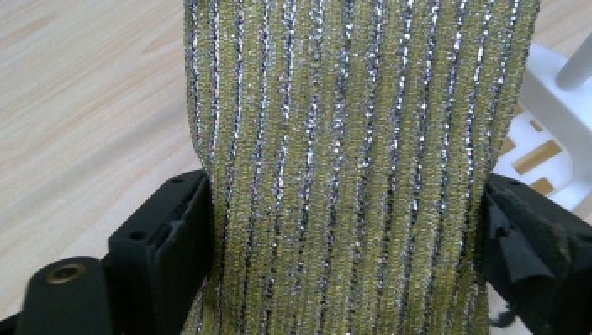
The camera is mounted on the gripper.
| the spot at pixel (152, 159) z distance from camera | 16.2 centimetres. |
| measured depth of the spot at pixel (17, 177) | 17.2 centimetres. |
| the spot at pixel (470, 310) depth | 8.2 centimetres. |
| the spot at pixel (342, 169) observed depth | 8.0 centimetres. |
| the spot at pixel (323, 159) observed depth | 8.0 centimetres. |
